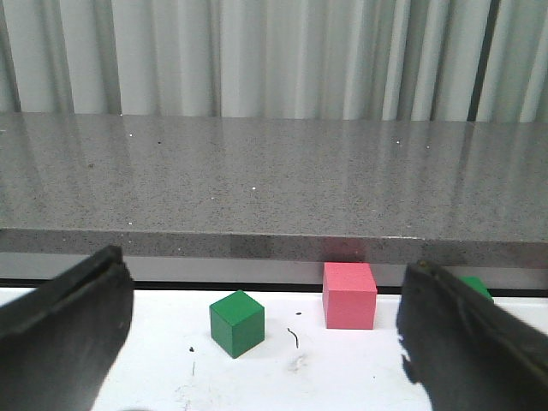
Distance of the pink cube at (348, 282) from the lens? -> 20.8 inches
How wide should I open the fingers to get around the pink cube at (348, 282)? -> 2.6 inches
